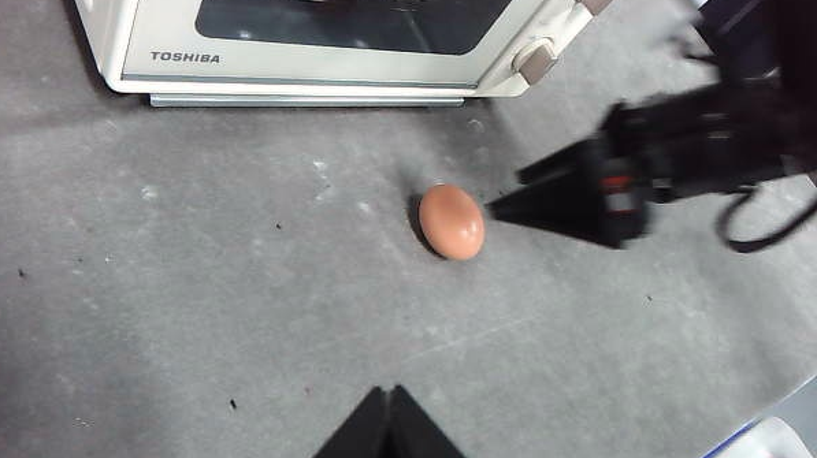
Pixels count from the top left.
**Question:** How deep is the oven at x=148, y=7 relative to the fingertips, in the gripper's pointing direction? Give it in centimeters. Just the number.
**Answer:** 24.4

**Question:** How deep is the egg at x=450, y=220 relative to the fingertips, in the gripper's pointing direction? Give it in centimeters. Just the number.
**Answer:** 32.5

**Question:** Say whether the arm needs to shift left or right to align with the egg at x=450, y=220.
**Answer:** right

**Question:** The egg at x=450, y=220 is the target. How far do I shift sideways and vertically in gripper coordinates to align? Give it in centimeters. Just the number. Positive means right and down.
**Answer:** 4.4, 6.4

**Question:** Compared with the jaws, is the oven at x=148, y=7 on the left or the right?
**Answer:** left

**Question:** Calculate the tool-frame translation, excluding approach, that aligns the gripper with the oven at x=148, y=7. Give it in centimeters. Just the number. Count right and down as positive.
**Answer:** -12.6, -7.7

